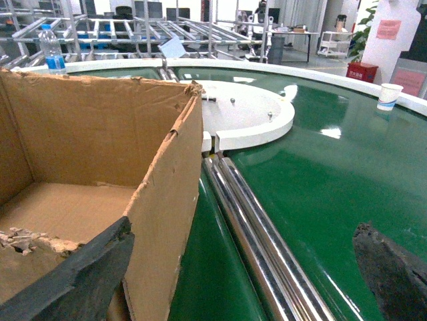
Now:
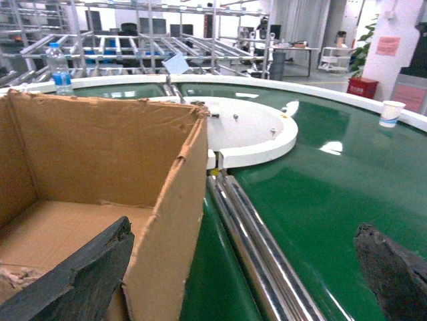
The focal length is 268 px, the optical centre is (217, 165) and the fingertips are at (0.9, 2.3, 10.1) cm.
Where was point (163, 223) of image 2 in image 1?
[154, 192]
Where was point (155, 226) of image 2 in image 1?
[146, 193]
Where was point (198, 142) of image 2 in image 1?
[192, 118]
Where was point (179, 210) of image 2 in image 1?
[172, 183]
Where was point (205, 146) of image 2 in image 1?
[199, 124]
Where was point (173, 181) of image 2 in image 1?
[165, 152]
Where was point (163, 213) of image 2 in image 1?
[154, 182]
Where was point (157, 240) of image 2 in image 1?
[149, 208]
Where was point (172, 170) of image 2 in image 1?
[164, 142]
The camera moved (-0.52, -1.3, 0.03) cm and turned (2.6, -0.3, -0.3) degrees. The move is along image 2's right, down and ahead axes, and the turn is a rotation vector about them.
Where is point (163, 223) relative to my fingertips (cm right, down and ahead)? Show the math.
Match in image 1: (154, 192)
Lens distortion: small
Corrected for the turn = (154, 192) rotated by (-2.6, 0.3, 0.3) degrees = (155, 204)
Shift in y = 204 − 223 = -19 px
Pixels from centre = 204 − 165 = 39 px
Depth = (focal length × move down − pixels from centre × move ahead) ÷ shift = (268 × (-1.3) − 39 × 0.03) ÷ (-19) = (-348.4 − 1.17) ÷ (-19) = -349.57 ÷ (-19) = 18.4 cm
Right of the camera = (x − centre x) × depth ÷ focal length = (163 − 217) × 18.4 ÷ 268 = -3.7 cm
Down from the camera = (y − centre y) × depth ÷ focal length = (223 − 165) × 18.4 ÷ 268 = 4.0 cm
From the fingertips = (right, down, depth) − fingertips = (-3.7, 4.0, 18.4) − (0.9, 2.3, 10.1) = (-4.6, 1.7, 8.3) cm
Between the fingers? no
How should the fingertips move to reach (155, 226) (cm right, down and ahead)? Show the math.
Match in image 1: (146, 193)
Lens distortion: small
Corrected for the turn = (146, 193) rotated by (-2.6, 0.3, 0.3) degrees = (147, 205)
Shift in y = 205 − 226 = -21 px
Pixels from centre = 205 − 165 = 40 px
Depth = (focal length × move down − pixels from centre × move ahead) ÷ shift = (268 × (-1.3) − 40 × 0.03) ÷ (-21) = (-348.4 − 1.2) ÷ (-21) = -349.6 ÷ (-21) = 16.6 cm
Right of the camera = (x − centre x) × depth ÷ focal length = (155 − 217) × 16.6 ÷ 268 = -3.8 cm
Down from the camera = (y − centre y) × depth ÷ focal length = (226 − 165) × 16.6 ÷ 268 = 3.8 cm
From the fingertips = (right, down, depth) − fingertips = (-3.8, 3.8, 16.6) − (0.9, 2.3, 10.1) = (-4.7, 1.5, 6.5) cm
Between the fingers? no
